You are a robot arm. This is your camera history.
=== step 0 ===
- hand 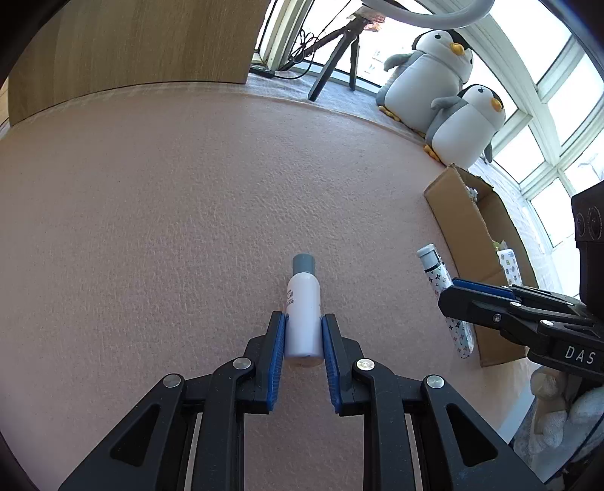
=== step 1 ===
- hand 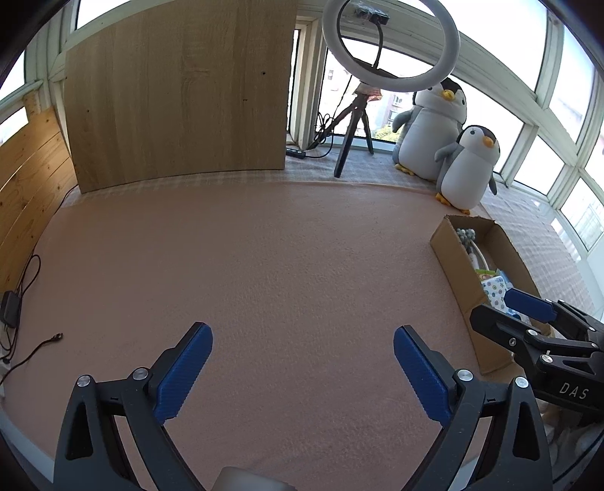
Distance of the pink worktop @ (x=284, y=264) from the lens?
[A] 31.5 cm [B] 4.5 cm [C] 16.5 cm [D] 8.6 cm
[A] 31.5 cm
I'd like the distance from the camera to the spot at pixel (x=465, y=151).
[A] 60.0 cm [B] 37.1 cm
[B] 37.1 cm
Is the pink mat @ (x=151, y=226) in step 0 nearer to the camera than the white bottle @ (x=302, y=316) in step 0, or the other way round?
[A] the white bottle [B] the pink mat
[A] the white bottle
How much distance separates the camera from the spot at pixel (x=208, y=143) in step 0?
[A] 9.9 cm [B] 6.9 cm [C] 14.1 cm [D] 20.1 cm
[D] 20.1 cm
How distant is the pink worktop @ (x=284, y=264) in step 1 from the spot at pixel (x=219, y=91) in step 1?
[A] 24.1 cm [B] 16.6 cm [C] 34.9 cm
[C] 34.9 cm
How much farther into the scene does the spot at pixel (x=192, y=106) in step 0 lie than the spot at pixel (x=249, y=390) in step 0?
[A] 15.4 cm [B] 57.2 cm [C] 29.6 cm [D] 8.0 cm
[A] 15.4 cm
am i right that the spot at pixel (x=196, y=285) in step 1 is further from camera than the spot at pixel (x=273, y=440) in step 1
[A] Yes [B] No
[A] Yes
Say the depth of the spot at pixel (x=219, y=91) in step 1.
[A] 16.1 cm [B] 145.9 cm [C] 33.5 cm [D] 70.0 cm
[C] 33.5 cm
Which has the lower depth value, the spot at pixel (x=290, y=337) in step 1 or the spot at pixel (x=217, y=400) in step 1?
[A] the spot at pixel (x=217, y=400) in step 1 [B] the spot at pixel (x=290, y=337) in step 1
[A] the spot at pixel (x=217, y=400) in step 1
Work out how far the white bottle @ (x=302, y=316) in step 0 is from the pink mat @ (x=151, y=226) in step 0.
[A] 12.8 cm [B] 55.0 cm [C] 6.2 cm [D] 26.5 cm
[A] 12.8 cm
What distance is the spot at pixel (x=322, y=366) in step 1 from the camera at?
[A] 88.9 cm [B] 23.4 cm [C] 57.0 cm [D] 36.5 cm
[B] 23.4 cm
